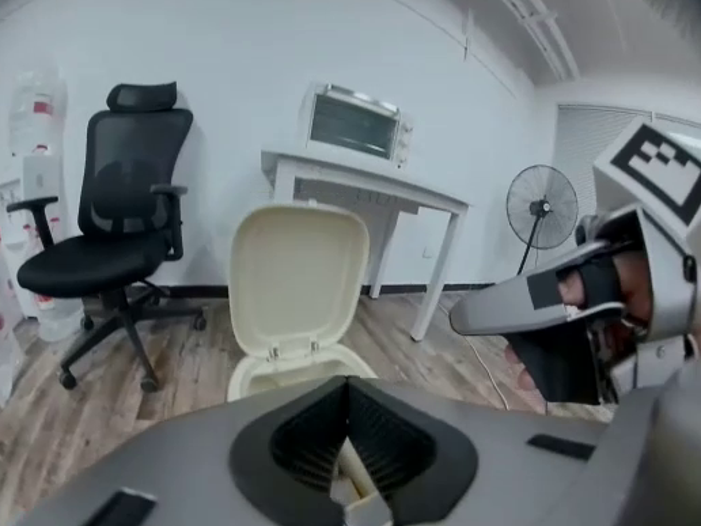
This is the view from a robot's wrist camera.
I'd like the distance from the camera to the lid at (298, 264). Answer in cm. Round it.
26
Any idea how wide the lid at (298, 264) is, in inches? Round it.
7
